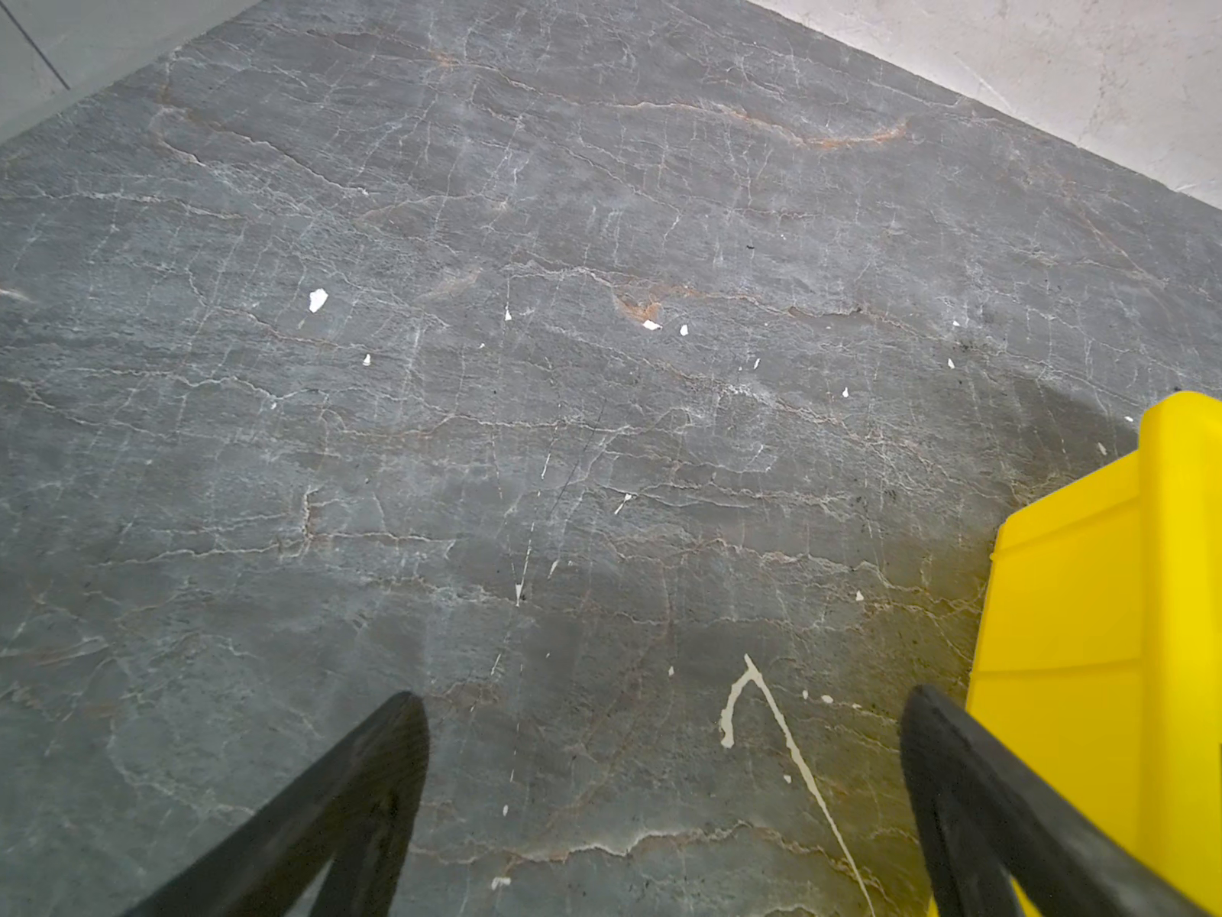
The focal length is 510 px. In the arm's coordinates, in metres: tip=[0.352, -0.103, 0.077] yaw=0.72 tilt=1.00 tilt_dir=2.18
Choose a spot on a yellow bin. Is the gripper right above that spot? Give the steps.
Yellow bin: pixel (1194, 603)
Where the gripper would land: (623, 745)
Error right in the image ≈ 0.115 m
Error up in the image ≈ 0.023 m
Image right, in the arm's axes = (cos(yaw), sin(yaw)) = (cos(0.72), sin(0.72)) = (0.752, 0.659)
Image up, in the arm's axes = (-sin(yaw), cos(yaw)) = (-0.659, 0.752)
Move = error right * image right + error up * image up = 0.115 * (0.752, 0.659) + 0.023 * (-0.659, 0.752) = (0.071, 0.093) m
Goal = tip + move = (0.352, -0.103) + (0.071, 0.093) = (0.423, -0.010) m
Distance to move = sqrt(0.071^2 + 0.093^2) = 0.117 m
Lined up (within 0.02 m)? 0.117 >= 0.02, so no
